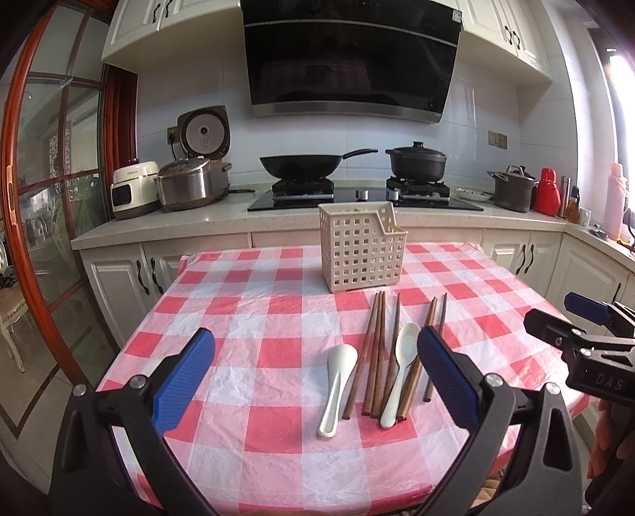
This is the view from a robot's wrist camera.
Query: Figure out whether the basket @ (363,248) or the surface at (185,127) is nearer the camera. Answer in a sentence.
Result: It looks like the basket @ (363,248) is nearer.
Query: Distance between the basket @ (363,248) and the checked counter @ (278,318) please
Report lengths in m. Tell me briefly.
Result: approx 0.184 metres
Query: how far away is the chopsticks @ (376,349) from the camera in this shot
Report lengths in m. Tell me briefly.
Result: Somewhere near 0.300 metres.
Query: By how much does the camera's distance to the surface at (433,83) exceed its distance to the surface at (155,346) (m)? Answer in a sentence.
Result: The surface at (433,83) is 0.511 metres farther back.
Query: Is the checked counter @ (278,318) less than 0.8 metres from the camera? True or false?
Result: true
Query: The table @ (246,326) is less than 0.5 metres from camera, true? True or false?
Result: true
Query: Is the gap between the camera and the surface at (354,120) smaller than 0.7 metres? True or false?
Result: false
